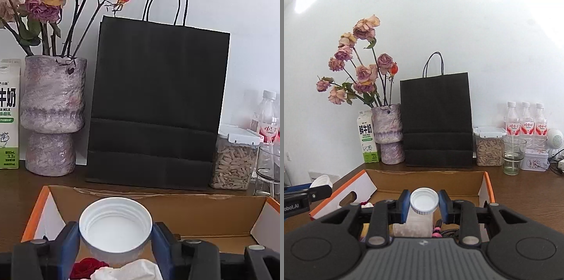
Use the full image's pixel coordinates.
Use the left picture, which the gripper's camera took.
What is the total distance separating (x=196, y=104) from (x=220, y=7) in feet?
0.873

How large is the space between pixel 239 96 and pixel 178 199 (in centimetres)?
39.2

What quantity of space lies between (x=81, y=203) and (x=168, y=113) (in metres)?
0.266

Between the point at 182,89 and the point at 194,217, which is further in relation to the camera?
the point at 182,89

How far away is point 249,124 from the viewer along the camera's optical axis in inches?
27.29

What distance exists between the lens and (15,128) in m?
0.559

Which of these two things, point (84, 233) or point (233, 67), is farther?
point (233, 67)

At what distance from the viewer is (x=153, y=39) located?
1.759ft

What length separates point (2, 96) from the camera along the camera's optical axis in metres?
0.535

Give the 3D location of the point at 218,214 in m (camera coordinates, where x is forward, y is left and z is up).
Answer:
(0.406, -0.117, -0.108)

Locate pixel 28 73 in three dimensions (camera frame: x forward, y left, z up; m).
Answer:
(0.519, 0.211, 0.129)

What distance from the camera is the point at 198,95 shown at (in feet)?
1.811

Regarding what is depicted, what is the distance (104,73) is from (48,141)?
6.78 inches

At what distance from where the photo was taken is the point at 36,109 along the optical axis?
52.4 cm

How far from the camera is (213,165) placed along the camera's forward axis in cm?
59.6

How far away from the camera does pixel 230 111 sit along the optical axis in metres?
0.683

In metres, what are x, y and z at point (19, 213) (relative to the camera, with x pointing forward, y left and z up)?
(0.411, 0.185, -0.113)

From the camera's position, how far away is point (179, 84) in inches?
21.65

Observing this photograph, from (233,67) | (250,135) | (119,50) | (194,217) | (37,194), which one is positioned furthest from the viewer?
(233,67)

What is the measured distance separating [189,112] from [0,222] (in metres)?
0.390

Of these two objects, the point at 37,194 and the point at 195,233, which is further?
the point at 37,194

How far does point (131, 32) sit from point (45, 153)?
0.292 m

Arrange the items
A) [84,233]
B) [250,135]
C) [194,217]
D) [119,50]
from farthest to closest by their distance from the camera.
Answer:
[250,135], [119,50], [194,217], [84,233]
